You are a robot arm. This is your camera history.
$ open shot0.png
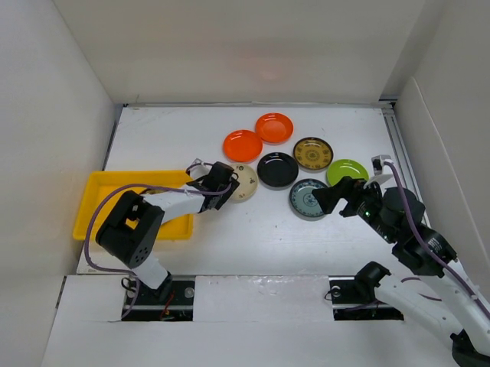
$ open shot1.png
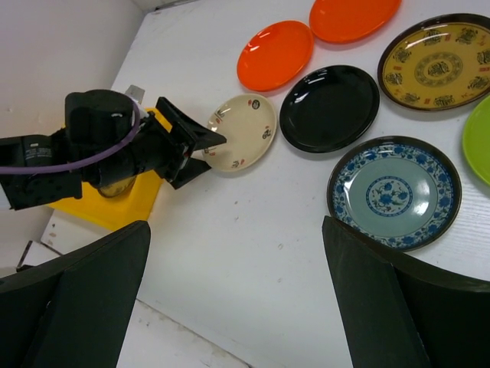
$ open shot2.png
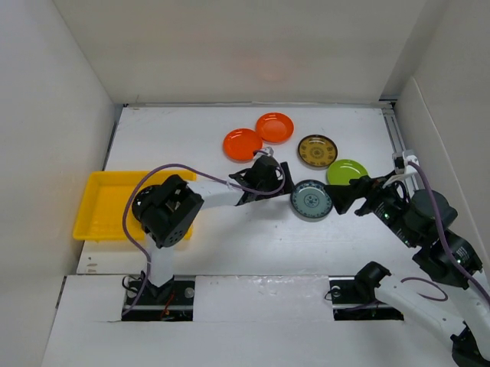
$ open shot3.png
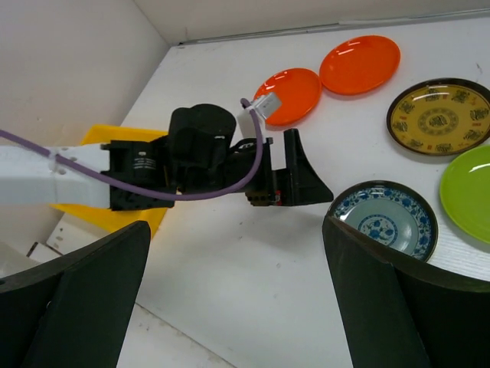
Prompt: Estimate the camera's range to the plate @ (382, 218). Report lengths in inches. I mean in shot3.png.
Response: Roughly 17.4 inches.

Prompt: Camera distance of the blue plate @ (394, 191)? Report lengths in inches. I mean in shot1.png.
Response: Roughly 14.8 inches.

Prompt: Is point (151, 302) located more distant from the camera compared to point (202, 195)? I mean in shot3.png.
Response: Yes.

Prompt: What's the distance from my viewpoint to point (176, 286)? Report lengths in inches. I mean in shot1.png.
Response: Roughly 19.4 inches.

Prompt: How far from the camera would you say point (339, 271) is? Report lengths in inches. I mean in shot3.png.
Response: Roughly 4.8 inches.

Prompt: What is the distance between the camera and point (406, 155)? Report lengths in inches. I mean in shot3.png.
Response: Roughly 18.7 inches.

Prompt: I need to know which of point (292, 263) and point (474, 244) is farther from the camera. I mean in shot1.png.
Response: Point (292, 263).

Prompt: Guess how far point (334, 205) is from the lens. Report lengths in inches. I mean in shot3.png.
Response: Roughly 18.7 inches.

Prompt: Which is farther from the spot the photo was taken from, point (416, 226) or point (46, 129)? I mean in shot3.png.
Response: Point (46, 129).

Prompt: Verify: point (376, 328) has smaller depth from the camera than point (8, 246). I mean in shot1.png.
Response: Yes.

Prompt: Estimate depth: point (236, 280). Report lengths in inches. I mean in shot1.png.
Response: Roughly 17.5 inches.

